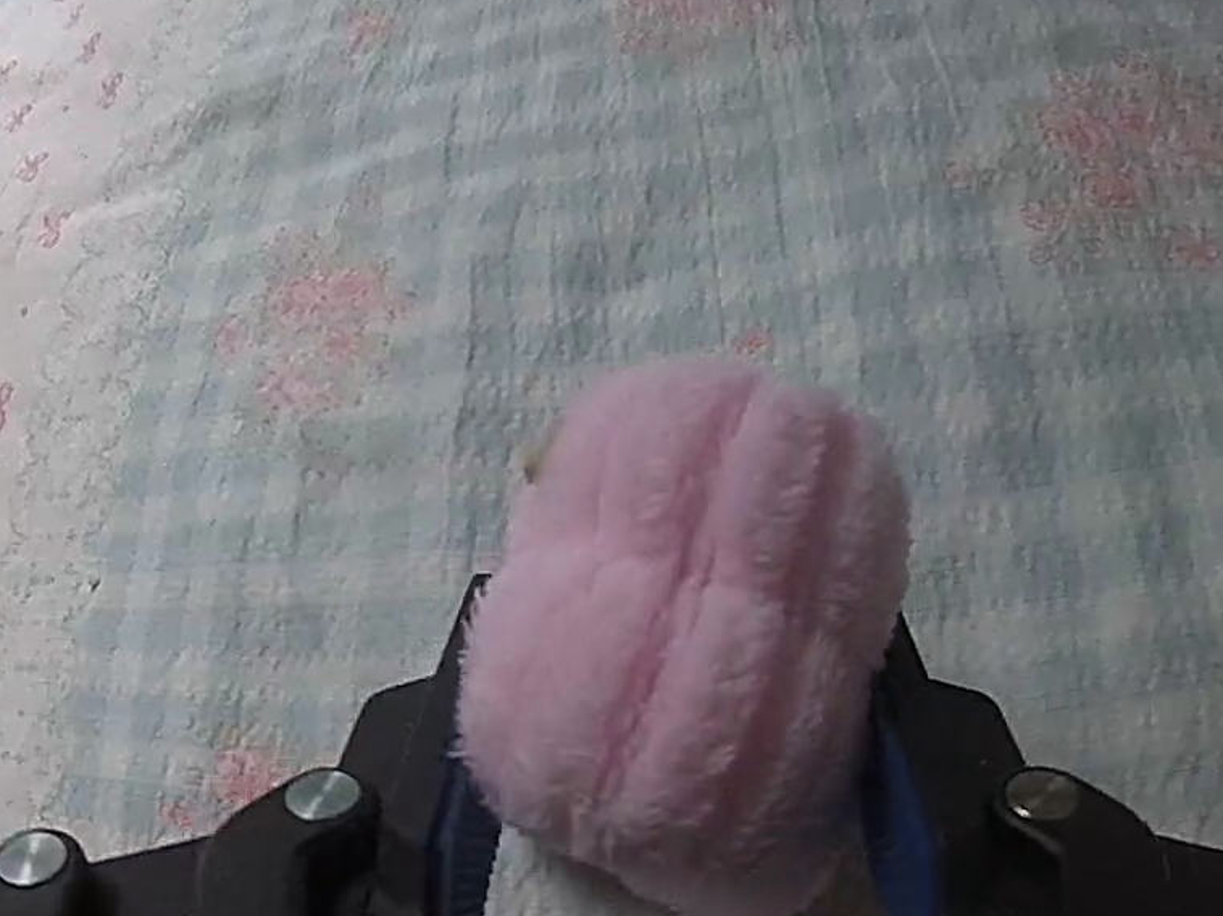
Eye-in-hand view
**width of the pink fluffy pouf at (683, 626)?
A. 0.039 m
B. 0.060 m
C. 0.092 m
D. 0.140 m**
A

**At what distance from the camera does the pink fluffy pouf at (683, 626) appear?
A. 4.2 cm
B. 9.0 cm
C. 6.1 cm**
B

